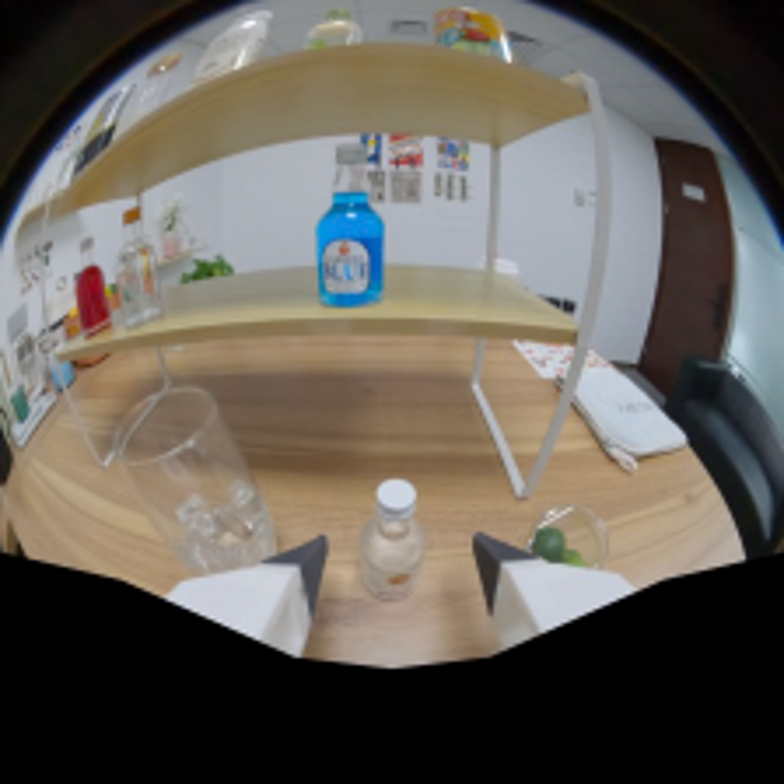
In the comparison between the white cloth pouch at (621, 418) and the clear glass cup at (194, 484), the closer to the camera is the clear glass cup.
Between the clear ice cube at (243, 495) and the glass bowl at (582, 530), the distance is 210 mm.
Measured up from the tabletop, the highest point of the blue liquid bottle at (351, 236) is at 252 mm.
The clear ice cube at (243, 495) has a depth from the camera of 135 mm.
